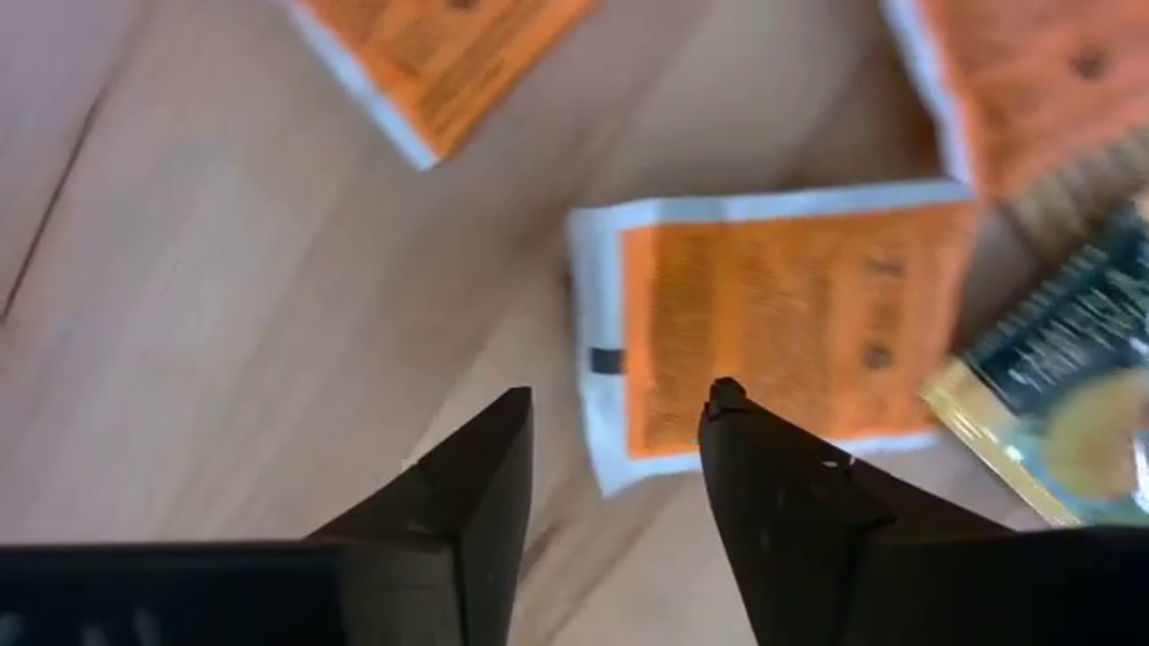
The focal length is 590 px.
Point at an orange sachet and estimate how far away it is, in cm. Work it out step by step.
Position in the image: (790, 325)
Endpoints: (578, 350), (950, 323)
Apparent size = √((950 - 578)² + (350 - 323)²) = 373 px
Actual size ≈ 7.7 cm
Distance = focal length × actual size / apparent size = 590 × 7.7 / 373 = 12.2 cm
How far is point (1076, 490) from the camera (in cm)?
13.1
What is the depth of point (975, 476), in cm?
13.9
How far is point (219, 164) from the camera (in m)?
0.12
